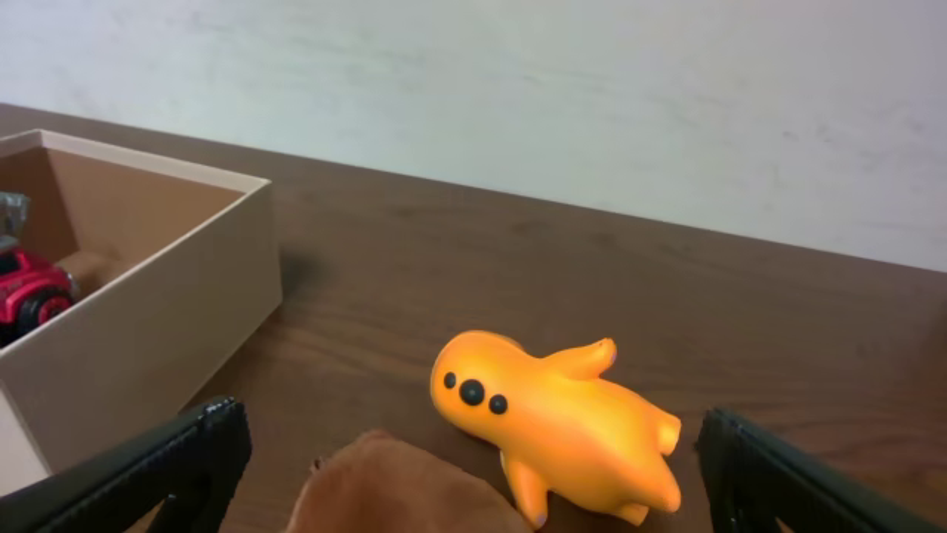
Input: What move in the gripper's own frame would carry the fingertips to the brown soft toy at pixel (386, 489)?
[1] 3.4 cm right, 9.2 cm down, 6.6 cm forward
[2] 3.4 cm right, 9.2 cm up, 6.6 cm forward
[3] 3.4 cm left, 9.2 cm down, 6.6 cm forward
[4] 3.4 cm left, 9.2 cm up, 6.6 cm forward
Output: [3] 3.4 cm left, 9.2 cm down, 6.6 cm forward
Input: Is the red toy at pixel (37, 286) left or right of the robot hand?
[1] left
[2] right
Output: [1] left
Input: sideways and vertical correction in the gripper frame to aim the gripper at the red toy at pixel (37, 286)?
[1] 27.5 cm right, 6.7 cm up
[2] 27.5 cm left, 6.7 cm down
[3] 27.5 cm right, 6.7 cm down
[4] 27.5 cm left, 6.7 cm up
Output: [2] 27.5 cm left, 6.7 cm down
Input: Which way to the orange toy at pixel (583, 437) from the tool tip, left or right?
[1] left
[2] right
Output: [2] right
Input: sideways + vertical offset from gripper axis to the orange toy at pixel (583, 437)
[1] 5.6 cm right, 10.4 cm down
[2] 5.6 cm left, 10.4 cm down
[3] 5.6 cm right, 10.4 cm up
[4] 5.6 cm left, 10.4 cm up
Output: [1] 5.6 cm right, 10.4 cm down
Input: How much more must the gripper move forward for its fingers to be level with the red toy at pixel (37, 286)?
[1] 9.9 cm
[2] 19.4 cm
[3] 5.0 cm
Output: [2] 19.4 cm
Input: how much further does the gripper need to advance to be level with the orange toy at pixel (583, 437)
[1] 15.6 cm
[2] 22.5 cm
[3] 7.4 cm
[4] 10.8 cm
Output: [4] 10.8 cm
